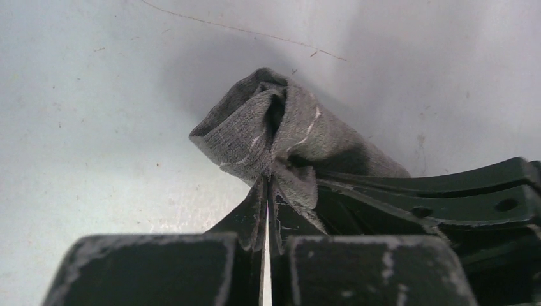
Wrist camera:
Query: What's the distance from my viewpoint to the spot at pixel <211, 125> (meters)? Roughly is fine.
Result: Around 0.15 meters.
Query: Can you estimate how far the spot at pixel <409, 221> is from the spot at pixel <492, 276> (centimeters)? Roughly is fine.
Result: Around 4 centimeters.
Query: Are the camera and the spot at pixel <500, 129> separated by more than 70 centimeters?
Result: No.
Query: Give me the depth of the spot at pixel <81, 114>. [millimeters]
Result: Around 142 millimeters.
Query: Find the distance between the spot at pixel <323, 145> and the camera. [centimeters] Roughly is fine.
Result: Around 17 centimeters.
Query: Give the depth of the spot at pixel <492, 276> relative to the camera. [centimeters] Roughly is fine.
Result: Around 12 centimeters.
